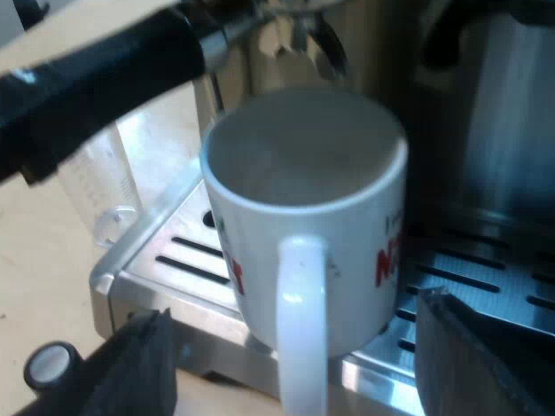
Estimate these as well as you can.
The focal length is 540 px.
depth to point (134, 167) = 46.0 centimetres
the mug at (305, 199) z-depth = 26.1 centimetres
point (521, 167) camera depth = 27.1 centimetres
